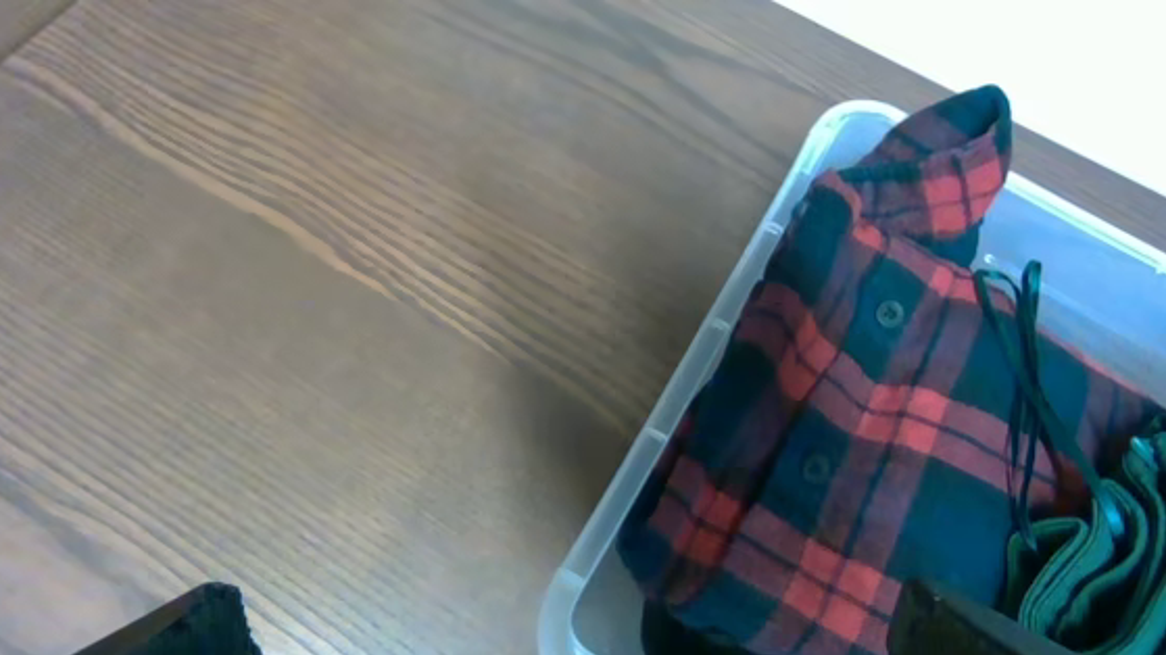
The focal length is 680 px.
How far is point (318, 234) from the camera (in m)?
0.397
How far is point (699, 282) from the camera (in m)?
0.410
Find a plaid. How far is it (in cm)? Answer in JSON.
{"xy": [824, 493], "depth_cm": 24.6}
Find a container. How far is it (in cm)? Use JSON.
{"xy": [1125, 301], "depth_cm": 29.5}
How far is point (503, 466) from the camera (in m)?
0.361
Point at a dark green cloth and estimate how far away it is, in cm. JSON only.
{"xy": [1112, 595], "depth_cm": 23.3}
